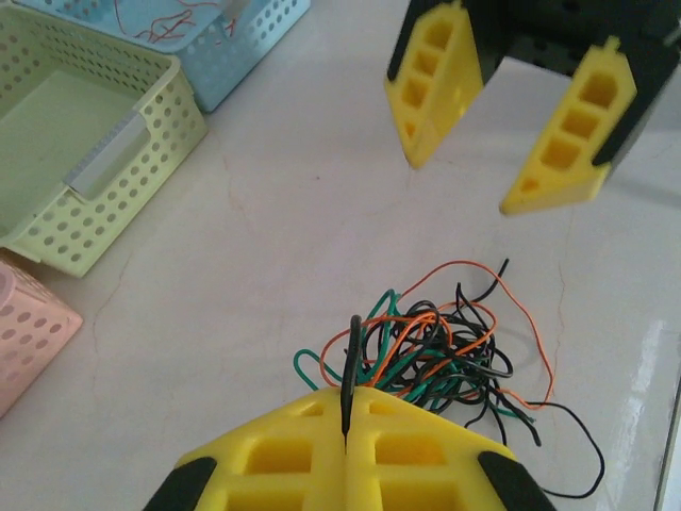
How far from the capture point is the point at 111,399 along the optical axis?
0.318m

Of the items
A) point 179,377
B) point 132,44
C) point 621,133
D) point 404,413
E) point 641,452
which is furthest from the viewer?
point 132,44

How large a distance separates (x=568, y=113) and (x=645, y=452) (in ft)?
0.720

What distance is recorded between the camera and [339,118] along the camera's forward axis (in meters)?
0.406

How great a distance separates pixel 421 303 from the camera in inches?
11.79

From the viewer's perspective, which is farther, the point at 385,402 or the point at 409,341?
the point at 409,341

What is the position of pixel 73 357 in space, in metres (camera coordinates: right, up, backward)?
(-0.219, -0.084, -0.340)

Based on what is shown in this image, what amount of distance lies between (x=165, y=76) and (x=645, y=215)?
0.397 metres

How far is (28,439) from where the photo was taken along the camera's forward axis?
315 mm

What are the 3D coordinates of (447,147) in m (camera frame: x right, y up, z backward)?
(0.094, 0.095, -0.368)

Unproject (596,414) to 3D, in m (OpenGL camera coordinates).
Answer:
(0.159, -0.099, -0.258)

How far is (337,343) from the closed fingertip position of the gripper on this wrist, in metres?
0.216

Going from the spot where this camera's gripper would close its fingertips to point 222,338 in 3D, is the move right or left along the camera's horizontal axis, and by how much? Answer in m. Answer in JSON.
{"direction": "left", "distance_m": 0.093}

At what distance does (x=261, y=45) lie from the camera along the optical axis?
448 millimetres

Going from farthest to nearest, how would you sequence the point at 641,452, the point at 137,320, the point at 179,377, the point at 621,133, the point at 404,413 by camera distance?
the point at 137,320, the point at 179,377, the point at 641,452, the point at 621,133, the point at 404,413

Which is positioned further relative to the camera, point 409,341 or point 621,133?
point 409,341

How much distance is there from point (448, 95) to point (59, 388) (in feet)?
1.166

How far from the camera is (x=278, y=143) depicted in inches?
15.96

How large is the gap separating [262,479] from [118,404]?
31.1 cm

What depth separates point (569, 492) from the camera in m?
0.243

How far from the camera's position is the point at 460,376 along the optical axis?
263 mm

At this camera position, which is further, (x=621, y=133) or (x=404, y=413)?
(x=621, y=133)

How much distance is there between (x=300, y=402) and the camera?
0.274ft

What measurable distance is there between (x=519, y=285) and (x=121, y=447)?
31.2 centimetres

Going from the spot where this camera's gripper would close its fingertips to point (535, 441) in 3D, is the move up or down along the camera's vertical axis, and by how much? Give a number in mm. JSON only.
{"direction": "down", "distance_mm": 80}

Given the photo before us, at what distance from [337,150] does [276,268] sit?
0.127 m

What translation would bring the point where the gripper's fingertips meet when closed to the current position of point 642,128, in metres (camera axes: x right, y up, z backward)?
(0.100, 0.078, -0.046)
